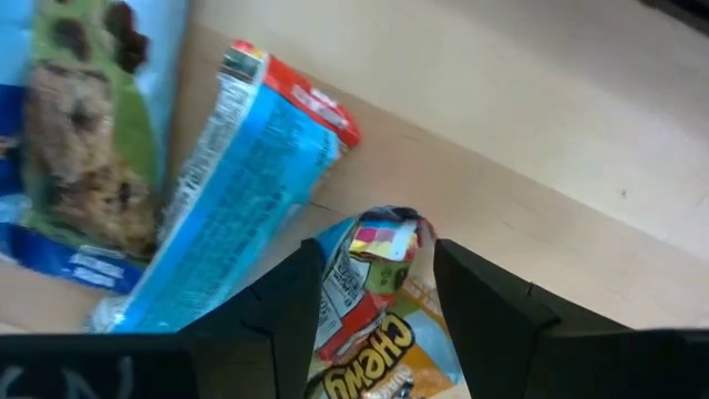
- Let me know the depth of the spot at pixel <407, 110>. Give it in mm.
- It's roughly 105 mm from the lens.
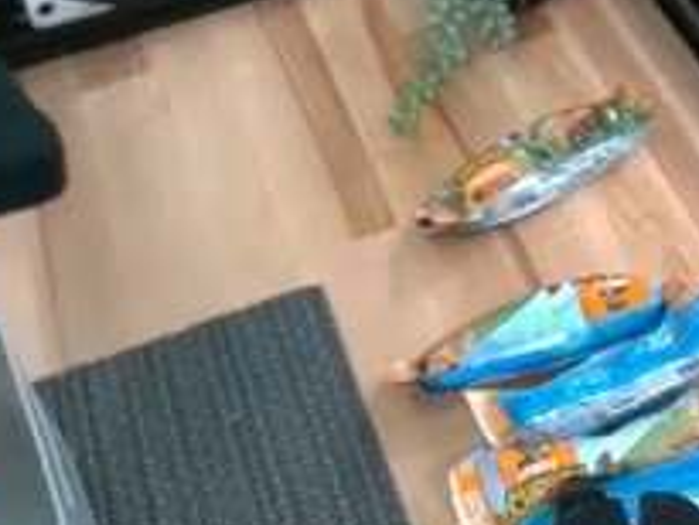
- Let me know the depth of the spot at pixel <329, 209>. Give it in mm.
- It's roughly 564 mm from the lens.
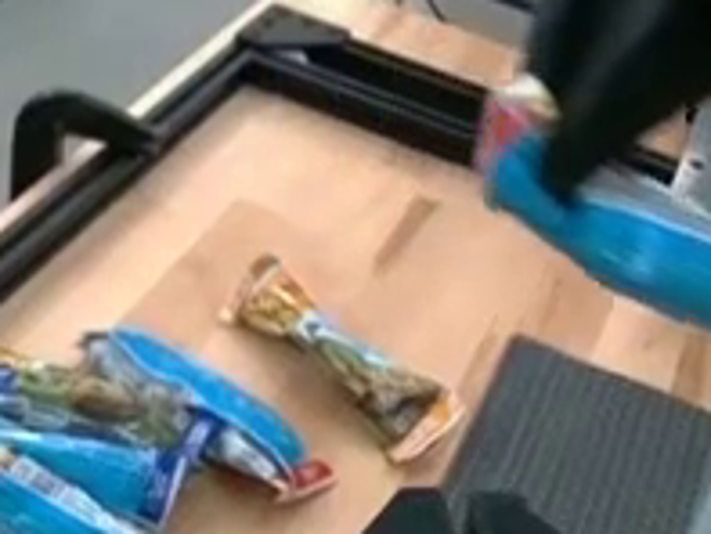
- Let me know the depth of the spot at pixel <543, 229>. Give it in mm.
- It's roughly 305 mm from the lens.
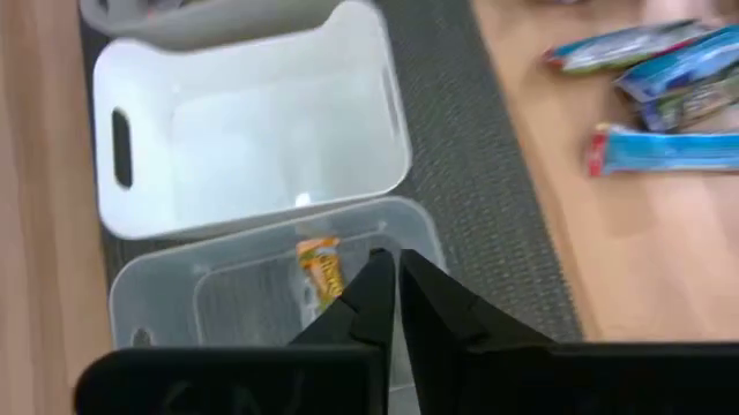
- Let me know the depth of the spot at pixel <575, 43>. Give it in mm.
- It's roughly 312 mm from the lens.
